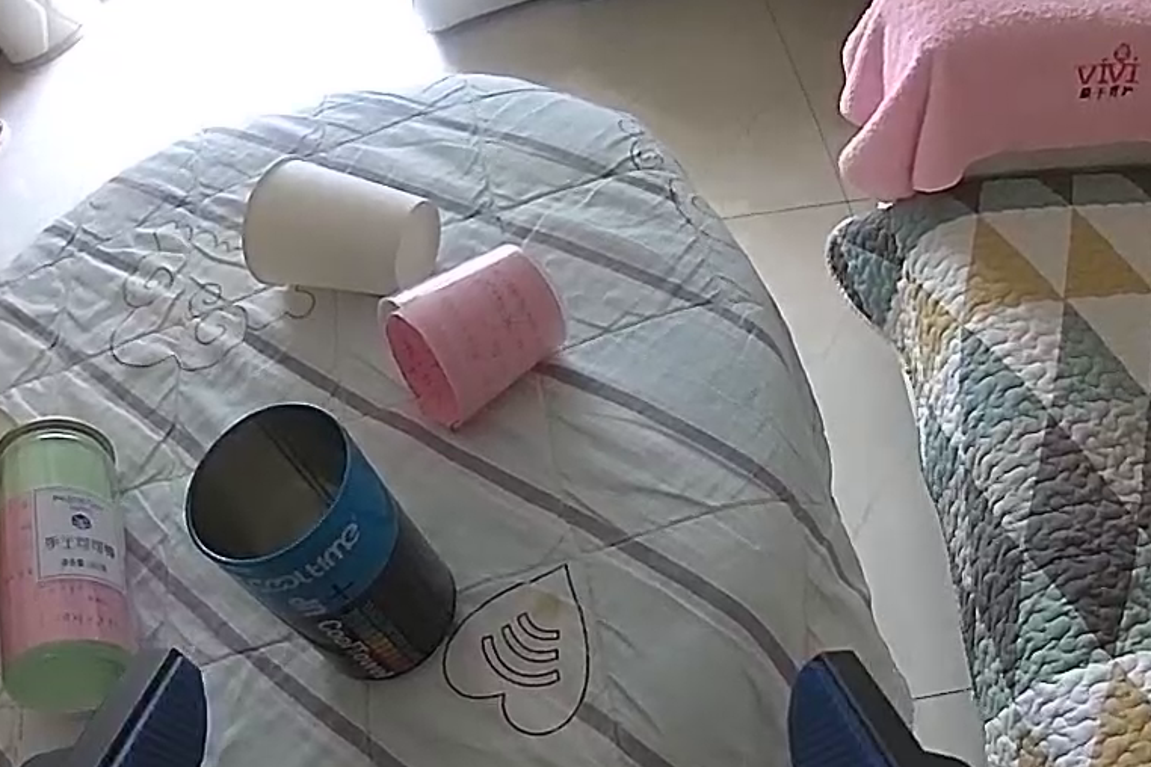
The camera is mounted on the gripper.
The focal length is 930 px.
**Question:** With respect to the white cup at (340, 225), where is the blue tin at (317, 547) in depth from the camera: closer or farther?
**Answer:** closer

**Question:** Find the green-and-pink canister in the image. Is the blue tin at (317, 547) to the right or left of it?
**Answer:** right

**Question:** The pink cup at (469, 335) stays where it is. Does the green-and-pink canister need to be moved left or right to reach it?
**Answer:** right

**Question:** Looking at the gripper camera image, is the blue tin at (317, 547) narrower than 1.1in? Answer yes or no.
**Answer:** no

**Question:** Which horizontal direction must the white cup at (340, 225) itself travel to be centred in the picture?
**Answer:** right

**Question:** Is the blue tin at (317, 547) located up or down from the white cup at (340, 225), as seen in the picture?
**Answer:** down

